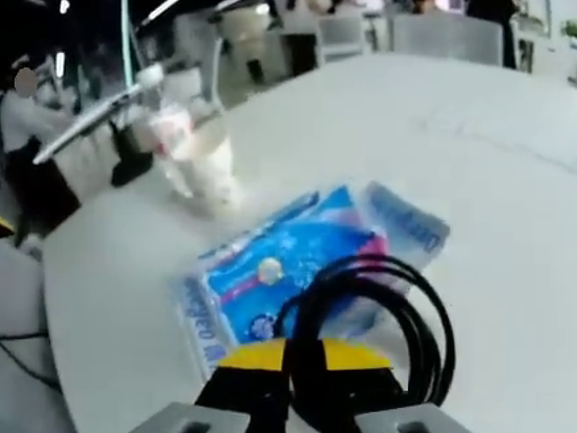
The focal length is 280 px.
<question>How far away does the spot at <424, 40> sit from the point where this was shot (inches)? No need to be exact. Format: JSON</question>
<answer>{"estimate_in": 31}</answer>
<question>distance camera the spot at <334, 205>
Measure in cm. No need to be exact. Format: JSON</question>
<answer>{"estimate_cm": 22}</answer>
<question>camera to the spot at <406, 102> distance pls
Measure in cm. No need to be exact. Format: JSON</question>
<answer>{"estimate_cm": 46}</answer>
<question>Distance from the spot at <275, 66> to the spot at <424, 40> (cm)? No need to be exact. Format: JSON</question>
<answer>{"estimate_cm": 332}</answer>
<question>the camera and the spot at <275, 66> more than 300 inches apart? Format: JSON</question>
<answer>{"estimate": false}</answer>
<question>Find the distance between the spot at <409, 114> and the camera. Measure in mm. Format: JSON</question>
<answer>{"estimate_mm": 414}</answer>
